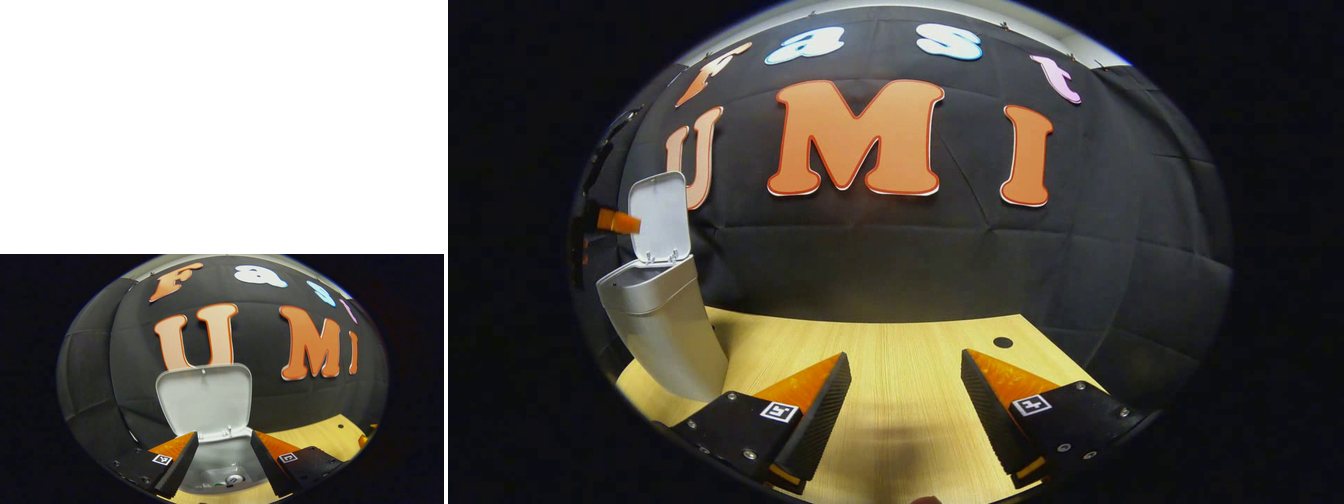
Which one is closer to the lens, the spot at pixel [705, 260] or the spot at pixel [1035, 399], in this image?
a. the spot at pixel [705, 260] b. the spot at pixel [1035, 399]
b. the spot at pixel [1035, 399]
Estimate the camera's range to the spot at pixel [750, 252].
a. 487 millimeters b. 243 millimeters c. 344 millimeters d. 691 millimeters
a. 487 millimeters
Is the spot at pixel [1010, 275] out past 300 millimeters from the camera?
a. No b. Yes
b. Yes
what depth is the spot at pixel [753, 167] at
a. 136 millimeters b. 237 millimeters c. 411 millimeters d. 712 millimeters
c. 411 millimeters
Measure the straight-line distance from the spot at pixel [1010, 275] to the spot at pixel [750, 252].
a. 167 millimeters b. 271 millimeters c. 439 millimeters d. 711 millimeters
d. 711 millimeters
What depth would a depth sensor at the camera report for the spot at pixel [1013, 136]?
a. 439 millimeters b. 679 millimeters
a. 439 millimeters
